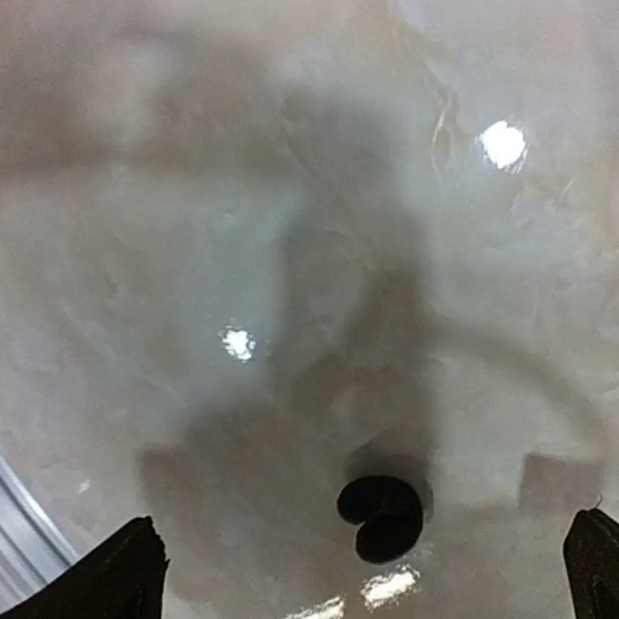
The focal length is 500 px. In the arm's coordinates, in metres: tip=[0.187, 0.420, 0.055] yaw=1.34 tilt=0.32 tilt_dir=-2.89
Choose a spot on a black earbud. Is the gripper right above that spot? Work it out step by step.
Black earbud: pixel (379, 503)
Spot straight below the gripper: (387, 460)
Error right in the image ~ -0.002 m
Error up in the image ~ -0.011 m
Image right, in the arm's axes = (cos(yaw), sin(yaw)) = (cos(1.34), sin(1.34)) = (0.229, 0.973)
Image up, in the arm's axes = (-sin(yaw), cos(yaw)) = (-0.973, 0.229)
Move = error right * image right + error up * image up = -0.002 * (0.229, 0.973) + (-0.011) * (-0.973, 0.229) = (0.010, -0.004) m
Target = tip + move = (0.187, 0.420) + (0.010, -0.004) = (0.197, 0.416) m
Length of the move = sqrt(0.010**2 + (-0.004)**2) = 0.011 m
Lined up (within 0.02 m)? 0.011 < 0.02, so yes
